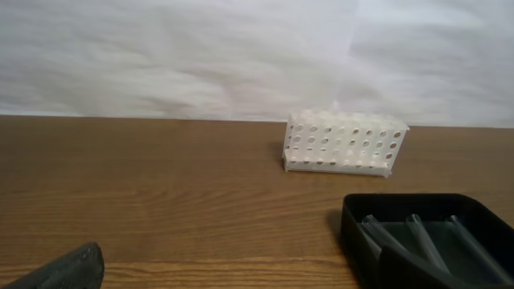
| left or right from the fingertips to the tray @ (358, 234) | Right. |
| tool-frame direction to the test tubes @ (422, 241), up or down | Down. |
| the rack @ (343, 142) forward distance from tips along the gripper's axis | 36.2 centimeters. |
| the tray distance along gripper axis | 17.3 centimeters. |
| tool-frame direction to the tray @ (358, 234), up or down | Down. |
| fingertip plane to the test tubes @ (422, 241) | 20.4 centimeters. |
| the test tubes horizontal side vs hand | Right. |
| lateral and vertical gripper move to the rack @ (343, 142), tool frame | 15.0 centimeters to the right / 11.1 centimeters down. |
